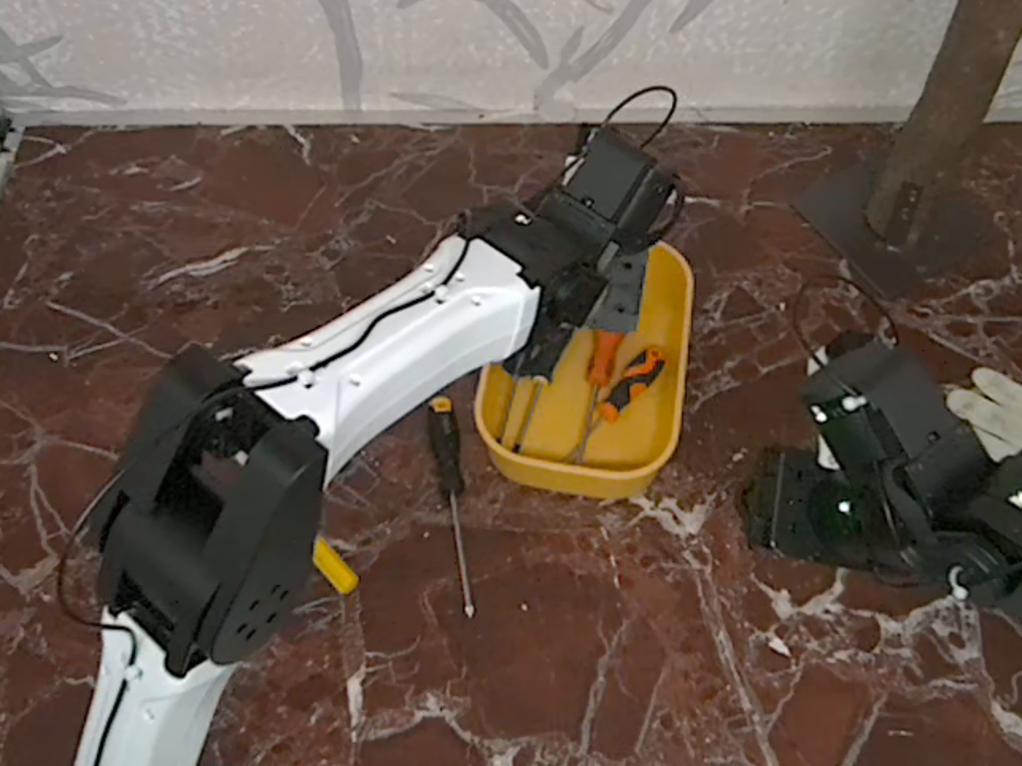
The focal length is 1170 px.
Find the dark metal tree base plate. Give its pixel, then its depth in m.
(968, 243), 1.126 m
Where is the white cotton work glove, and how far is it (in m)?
(1002, 417), 0.998 m
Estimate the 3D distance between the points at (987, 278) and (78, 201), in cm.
88.5
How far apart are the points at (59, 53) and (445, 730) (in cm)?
77.1
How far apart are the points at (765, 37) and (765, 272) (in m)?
0.259
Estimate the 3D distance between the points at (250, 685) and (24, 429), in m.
0.307
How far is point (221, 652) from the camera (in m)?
0.537
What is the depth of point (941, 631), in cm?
88.6
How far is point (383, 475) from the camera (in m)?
0.970
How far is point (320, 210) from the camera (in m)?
1.154
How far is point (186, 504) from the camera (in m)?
0.559
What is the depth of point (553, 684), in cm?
86.6
